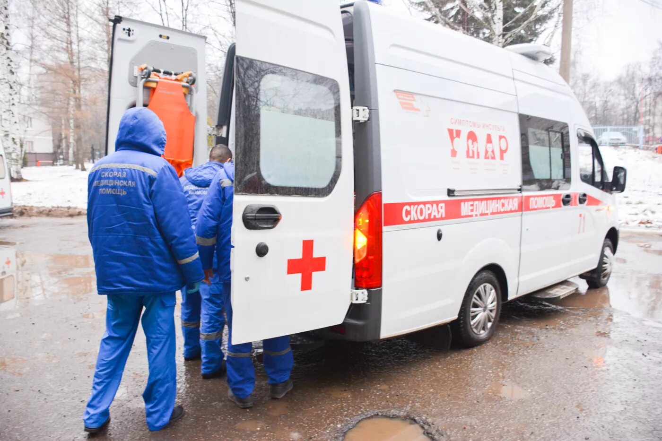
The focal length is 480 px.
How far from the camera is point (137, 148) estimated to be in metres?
3.05

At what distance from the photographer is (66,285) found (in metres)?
6.57

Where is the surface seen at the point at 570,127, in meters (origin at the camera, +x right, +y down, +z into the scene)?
(2.76, -1.07, 5.56)

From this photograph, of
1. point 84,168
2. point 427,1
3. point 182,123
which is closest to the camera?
point 182,123

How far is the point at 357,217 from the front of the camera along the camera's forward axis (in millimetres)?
3285

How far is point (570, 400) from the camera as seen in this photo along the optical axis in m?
3.42

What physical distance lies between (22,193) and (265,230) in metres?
18.7

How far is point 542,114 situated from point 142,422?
460cm

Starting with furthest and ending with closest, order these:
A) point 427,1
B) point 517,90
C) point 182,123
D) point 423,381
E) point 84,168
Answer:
point 84,168 → point 427,1 → point 182,123 → point 517,90 → point 423,381

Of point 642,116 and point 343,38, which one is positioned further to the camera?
point 642,116

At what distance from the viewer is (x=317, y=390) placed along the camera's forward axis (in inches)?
140

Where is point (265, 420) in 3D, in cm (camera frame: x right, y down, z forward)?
(-43, 129, 312)

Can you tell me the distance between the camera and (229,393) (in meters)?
3.39

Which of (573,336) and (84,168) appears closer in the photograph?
(573,336)

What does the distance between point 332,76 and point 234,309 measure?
1615mm

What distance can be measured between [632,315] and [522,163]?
7.71 ft

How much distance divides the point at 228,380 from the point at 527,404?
6.83 ft

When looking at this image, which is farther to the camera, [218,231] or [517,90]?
[517,90]

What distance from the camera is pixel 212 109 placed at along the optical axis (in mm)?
22688

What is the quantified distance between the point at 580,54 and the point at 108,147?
63.4 ft

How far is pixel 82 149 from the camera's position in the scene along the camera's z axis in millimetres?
29734

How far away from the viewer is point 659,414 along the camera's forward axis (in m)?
3.25

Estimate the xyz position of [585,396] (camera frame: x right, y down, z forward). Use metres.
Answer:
(1.83, 1.27, 3.48)
